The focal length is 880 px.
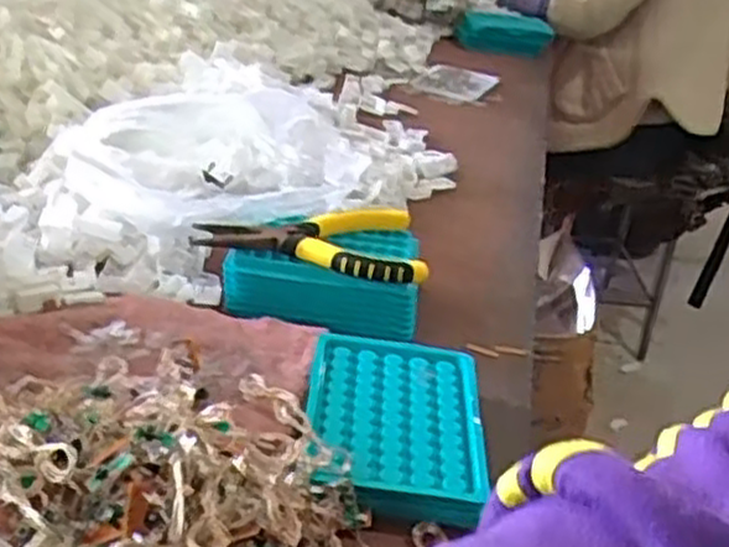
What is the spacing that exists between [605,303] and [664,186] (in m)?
0.350

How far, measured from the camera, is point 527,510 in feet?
0.940

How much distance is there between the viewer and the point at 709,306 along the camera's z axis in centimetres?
248.8

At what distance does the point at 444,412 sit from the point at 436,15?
3.468ft

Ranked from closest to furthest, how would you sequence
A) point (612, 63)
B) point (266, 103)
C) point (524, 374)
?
point (524, 374), point (266, 103), point (612, 63)

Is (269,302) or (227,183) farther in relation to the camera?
(227,183)

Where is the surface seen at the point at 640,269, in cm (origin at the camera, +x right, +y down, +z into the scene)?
(75.7, -1.2, 244.9)

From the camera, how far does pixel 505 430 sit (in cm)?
54.6

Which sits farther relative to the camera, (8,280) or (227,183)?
(227,183)

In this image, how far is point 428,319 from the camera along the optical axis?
628mm

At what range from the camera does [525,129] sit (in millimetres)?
1128

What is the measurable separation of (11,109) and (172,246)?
26.2 centimetres

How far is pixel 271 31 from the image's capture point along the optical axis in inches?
43.89

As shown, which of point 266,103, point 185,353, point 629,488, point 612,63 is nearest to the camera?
point 629,488

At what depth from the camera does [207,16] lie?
3.482 feet

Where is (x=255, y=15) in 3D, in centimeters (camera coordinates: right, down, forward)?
(-13.9, -33.0, 112.5)

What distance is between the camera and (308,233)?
60.7cm

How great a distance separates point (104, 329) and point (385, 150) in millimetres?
434

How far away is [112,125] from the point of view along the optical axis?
2.207 feet

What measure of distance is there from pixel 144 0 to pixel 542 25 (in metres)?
0.660

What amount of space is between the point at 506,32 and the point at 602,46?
310 mm

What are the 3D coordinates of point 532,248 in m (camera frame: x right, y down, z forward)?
(0.154, -0.023, 0.814)

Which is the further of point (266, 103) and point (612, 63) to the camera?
point (612, 63)
